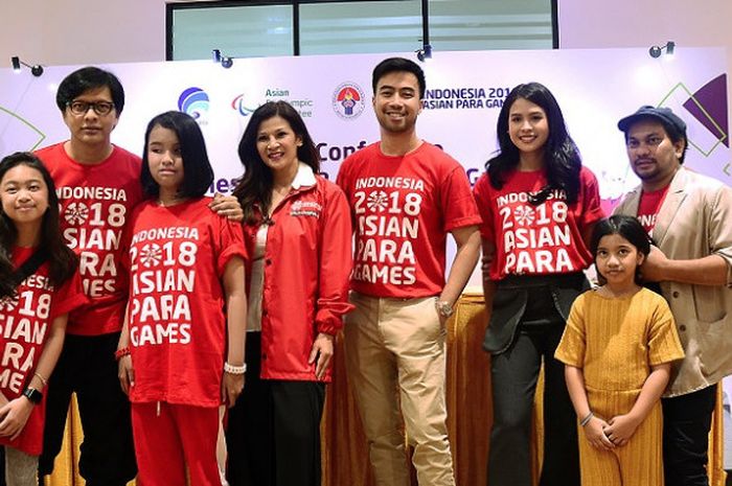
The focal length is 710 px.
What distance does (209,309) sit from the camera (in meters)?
2.31

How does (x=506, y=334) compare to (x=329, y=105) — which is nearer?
(x=506, y=334)

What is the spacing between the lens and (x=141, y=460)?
228 cm

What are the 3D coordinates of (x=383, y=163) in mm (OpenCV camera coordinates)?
(65, -301, 2695)

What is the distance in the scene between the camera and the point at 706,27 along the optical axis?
5.48 m

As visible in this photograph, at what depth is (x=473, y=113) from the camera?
183 inches

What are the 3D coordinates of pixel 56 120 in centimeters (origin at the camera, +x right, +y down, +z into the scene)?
(-213, -84, 490)

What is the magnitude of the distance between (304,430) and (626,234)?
1.23 meters

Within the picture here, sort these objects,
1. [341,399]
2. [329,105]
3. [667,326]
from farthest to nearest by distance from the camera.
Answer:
[329,105]
[341,399]
[667,326]

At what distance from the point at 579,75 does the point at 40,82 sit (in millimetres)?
3674

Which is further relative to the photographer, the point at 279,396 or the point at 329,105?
the point at 329,105

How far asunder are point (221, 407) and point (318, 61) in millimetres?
2800

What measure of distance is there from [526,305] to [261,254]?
0.95 m

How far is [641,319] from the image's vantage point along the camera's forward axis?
2.29 meters

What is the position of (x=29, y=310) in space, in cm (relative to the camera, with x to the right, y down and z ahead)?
(-111, 22, 235)

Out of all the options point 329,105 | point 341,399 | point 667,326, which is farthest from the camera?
point 329,105

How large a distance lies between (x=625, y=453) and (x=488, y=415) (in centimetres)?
83

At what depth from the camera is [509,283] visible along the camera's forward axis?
2562mm

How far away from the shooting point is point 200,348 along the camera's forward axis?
2.30 meters

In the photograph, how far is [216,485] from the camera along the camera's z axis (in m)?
2.30

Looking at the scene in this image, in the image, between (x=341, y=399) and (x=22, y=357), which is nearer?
(x=22, y=357)

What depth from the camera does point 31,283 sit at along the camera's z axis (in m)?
2.36

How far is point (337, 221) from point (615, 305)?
98 centimetres
